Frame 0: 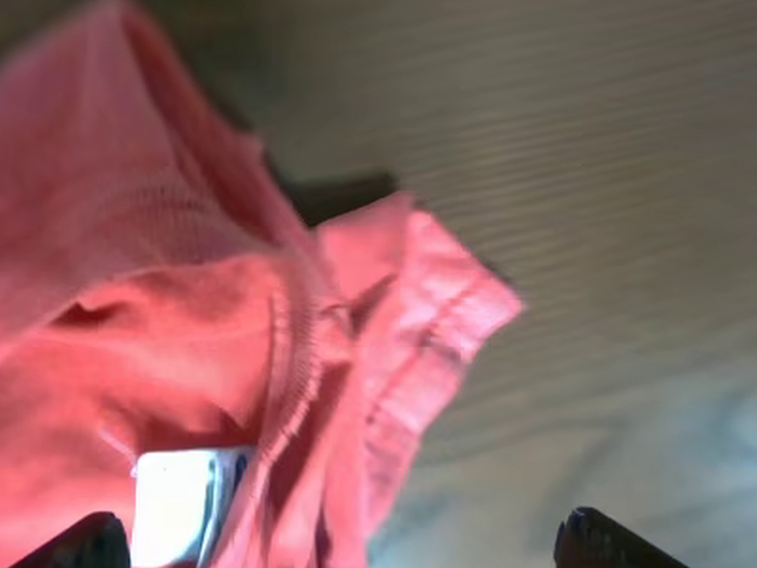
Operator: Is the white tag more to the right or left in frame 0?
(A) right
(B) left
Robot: (B)
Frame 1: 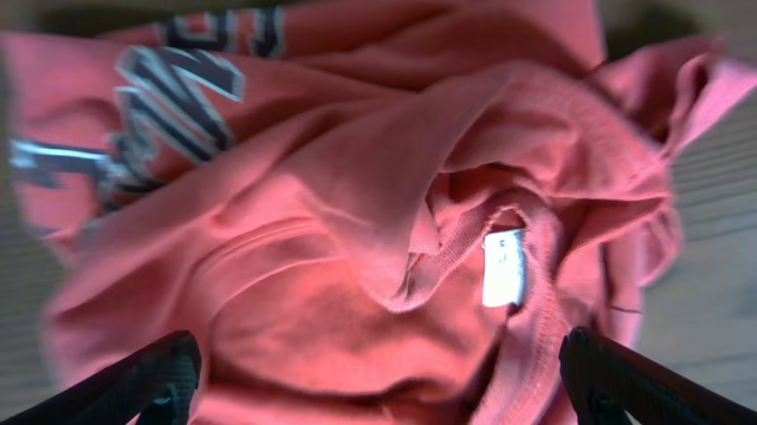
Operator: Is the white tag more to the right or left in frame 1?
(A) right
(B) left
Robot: (A)
